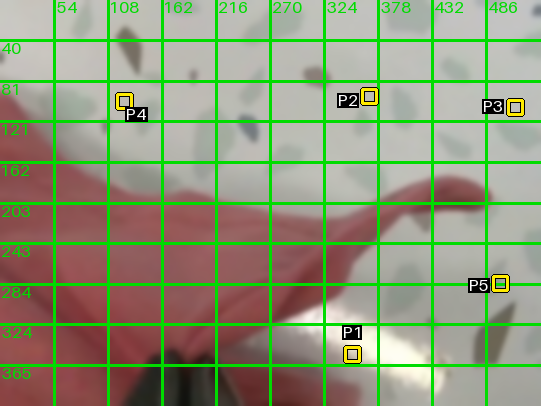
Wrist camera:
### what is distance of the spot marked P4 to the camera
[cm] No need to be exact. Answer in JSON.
{"estimate_cm": 28}

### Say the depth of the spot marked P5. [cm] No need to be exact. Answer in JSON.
{"estimate_cm": 29}

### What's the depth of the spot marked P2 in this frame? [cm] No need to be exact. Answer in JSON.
{"estimate_cm": 29}

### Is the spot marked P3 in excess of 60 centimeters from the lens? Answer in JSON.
{"estimate": false}

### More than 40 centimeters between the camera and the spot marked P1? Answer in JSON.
{"estimate": false}

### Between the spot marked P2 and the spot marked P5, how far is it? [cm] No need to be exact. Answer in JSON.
{"estimate_cm": 9}

